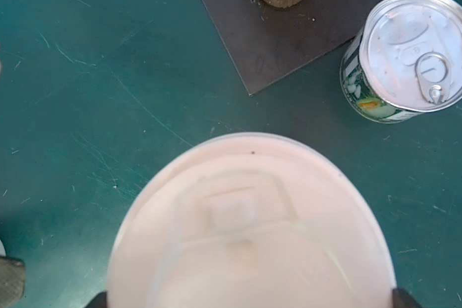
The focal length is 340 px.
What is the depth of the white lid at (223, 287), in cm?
9.2
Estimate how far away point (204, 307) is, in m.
0.089
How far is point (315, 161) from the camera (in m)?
0.096
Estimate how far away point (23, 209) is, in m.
0.287
